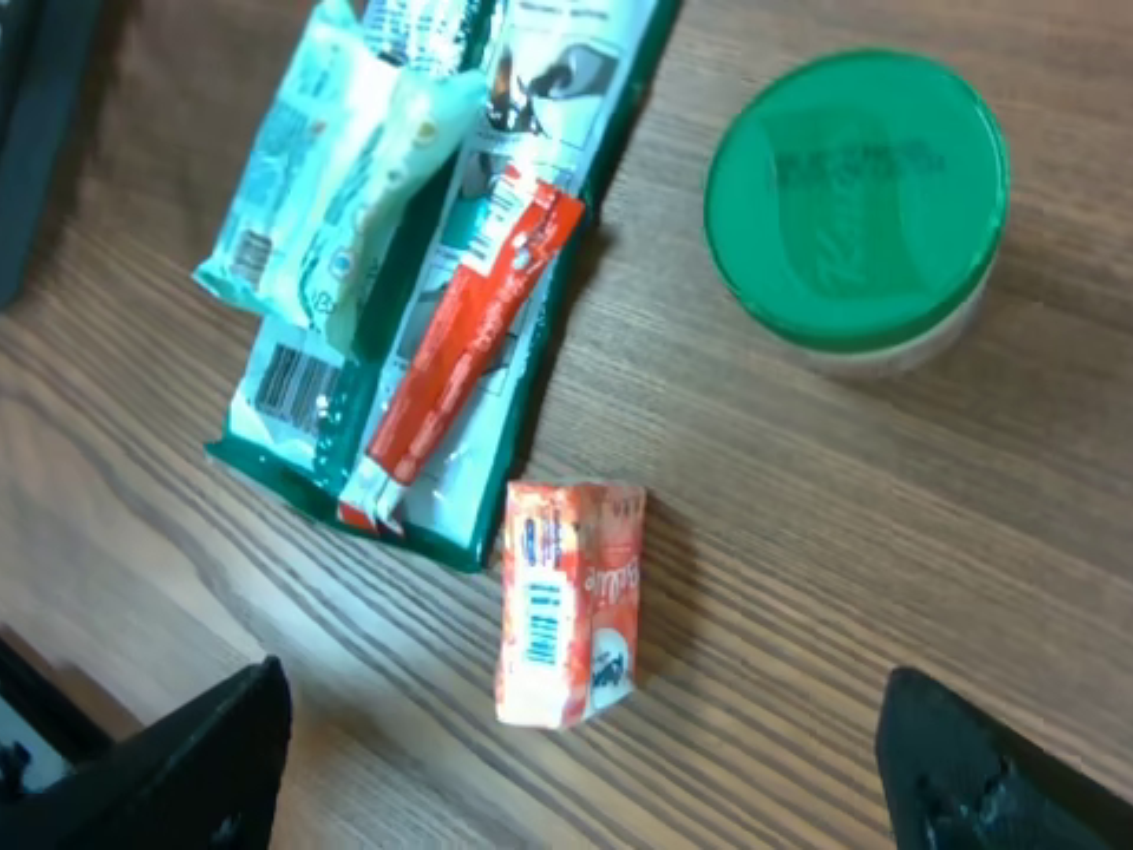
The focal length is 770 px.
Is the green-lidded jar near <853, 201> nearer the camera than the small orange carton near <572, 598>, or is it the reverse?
The green-lidded jar
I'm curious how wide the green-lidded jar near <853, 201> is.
68 mm
